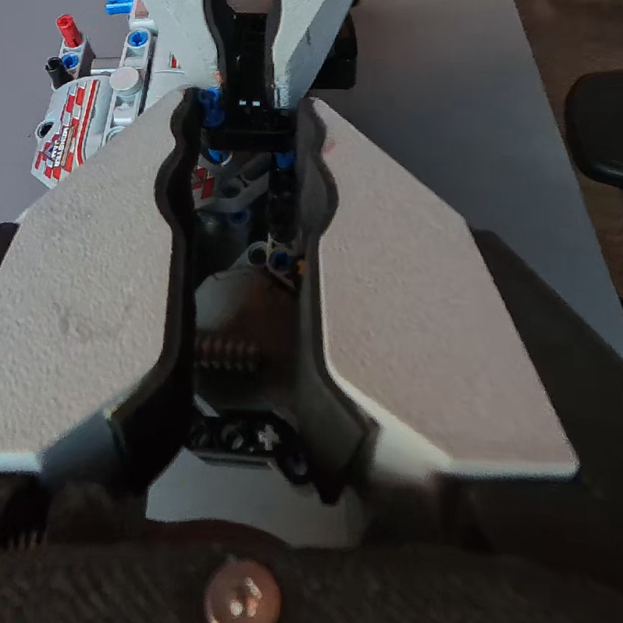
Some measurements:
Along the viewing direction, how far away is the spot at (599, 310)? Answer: I'd estimate 22.6 cm.
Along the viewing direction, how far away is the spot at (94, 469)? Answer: I'd estimate 7.1 cm.
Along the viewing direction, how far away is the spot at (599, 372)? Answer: I'd estimate 8.0 cm.
